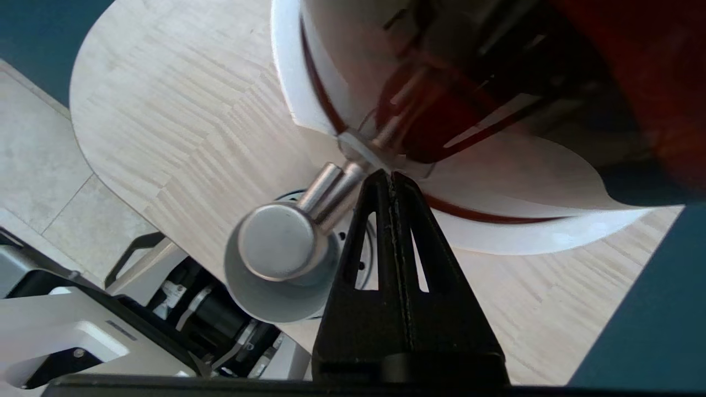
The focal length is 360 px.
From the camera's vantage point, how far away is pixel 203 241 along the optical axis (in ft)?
1.23

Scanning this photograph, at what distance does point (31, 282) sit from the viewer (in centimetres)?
40.5

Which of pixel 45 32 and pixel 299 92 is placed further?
pixel 45 32

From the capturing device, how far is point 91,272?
1189 millimetres

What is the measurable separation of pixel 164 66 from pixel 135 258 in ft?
2.34

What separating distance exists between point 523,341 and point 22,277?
564 mm

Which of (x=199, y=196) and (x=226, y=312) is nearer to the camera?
(x=199, y=196)

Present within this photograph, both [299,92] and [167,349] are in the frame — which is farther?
[167,349]

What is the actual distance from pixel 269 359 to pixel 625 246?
0.85 metres

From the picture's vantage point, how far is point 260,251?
0.347ft

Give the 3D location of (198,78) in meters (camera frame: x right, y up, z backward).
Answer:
(-0.174, 0.136, -0.395)

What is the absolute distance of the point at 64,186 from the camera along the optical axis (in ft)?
4.02

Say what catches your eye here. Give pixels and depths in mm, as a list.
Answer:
- tap [279, 241]: 106 mm
- cup [276, 302]: 217 mm

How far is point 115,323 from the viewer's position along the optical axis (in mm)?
404

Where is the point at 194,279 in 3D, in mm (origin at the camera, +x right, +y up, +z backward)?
(-422, -212, -935)

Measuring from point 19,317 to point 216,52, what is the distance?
32.0 centimetres

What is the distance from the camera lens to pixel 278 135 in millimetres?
385

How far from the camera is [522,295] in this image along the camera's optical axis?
0.36 metres
